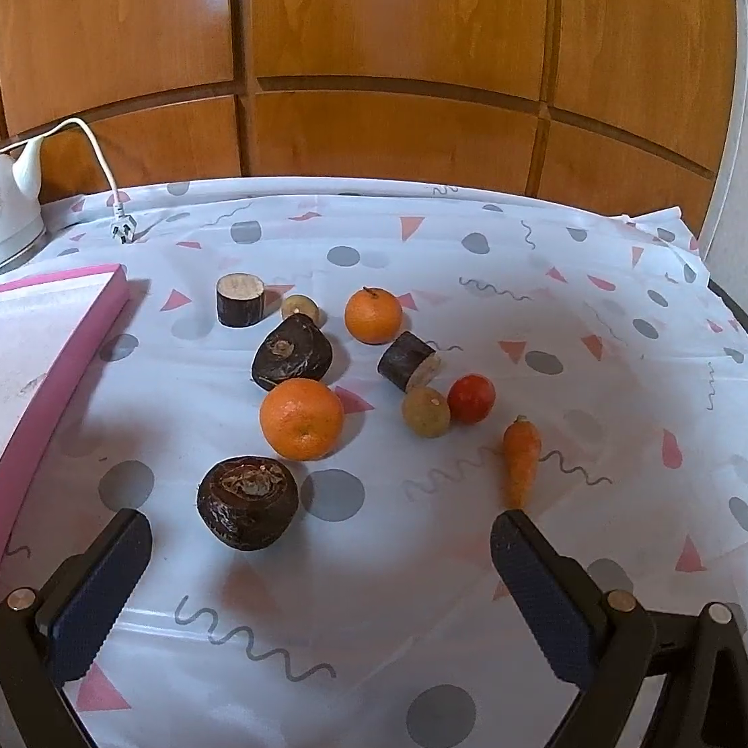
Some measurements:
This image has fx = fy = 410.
Suppose the dark wrinkled fruit at pixel column 249, row 500 gets bumped leftward in the photo. Does that move it toward the centre? Return JSON. -> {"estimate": "no"}
Is the horizontal gap from the dark wrinkled fruit at pixel column 249, row 500 to the right edge bigger than half the image width? Return JSON. -> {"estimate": "yes"}
